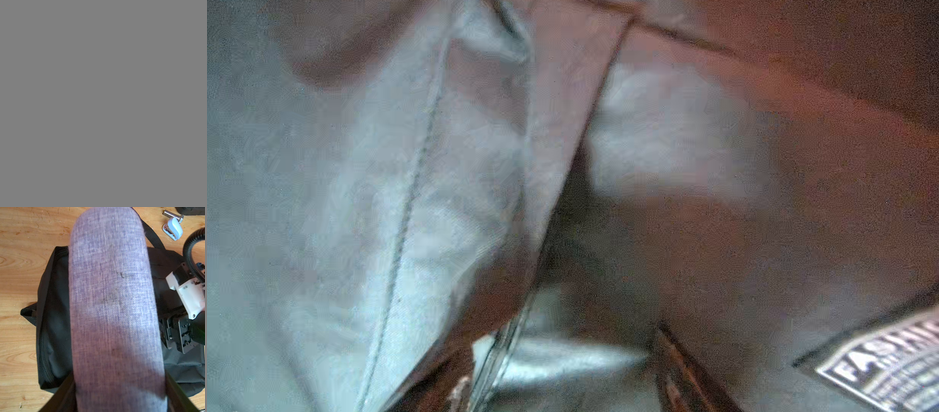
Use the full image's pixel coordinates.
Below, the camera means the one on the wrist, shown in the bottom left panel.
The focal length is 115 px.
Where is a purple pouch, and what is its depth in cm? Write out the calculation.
Location: (112, 287)
Opposite edges: (70, 314), (156, 307)
Size in the image = √((156 − 70)² + (314 − 307)²) = 86 px
Physical size ≈ 6.0 cm
Distance = focal length × physical size ÷ size in the image = 115 × 6.0 ÷ 86 = 8.0 cm
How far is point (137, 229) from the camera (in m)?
0.084
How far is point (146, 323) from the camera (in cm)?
7.5
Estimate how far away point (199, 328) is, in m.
0.201
